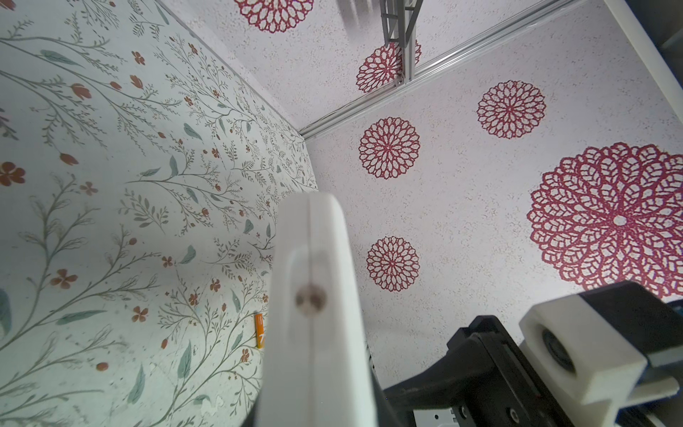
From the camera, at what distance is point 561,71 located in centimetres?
68.0

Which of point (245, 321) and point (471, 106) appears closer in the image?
point (245, 321)

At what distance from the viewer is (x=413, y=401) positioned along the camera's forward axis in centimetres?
16.9

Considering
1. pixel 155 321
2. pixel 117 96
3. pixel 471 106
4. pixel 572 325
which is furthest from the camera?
pixel 471 106

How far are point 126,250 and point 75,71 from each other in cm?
17.5

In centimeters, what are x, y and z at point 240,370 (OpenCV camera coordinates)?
(-10.2, 18.9, 30.3)

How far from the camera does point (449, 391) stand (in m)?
0.17

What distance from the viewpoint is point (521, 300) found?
2.199 feet

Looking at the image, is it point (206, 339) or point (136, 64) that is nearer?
point (206, 339)

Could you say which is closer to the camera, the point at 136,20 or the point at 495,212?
the point at 136,20

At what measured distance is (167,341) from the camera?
0.769 feet

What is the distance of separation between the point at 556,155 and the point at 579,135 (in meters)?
0.07

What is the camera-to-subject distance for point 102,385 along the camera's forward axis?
181 millimetres

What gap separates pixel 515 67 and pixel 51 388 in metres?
1.08

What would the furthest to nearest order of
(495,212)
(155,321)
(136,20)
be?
(495,212)
(136,20)
(155,321)

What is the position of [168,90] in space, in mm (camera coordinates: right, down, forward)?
(-218, -161, 343)

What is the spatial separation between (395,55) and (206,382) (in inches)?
33.26

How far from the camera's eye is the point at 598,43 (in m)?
0.66

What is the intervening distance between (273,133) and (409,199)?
48.3cm

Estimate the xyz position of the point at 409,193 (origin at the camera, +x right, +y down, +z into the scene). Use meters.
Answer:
(0.296, -0.057, 0.807)

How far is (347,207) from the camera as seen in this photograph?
882mm

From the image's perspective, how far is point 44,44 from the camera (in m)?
0.22
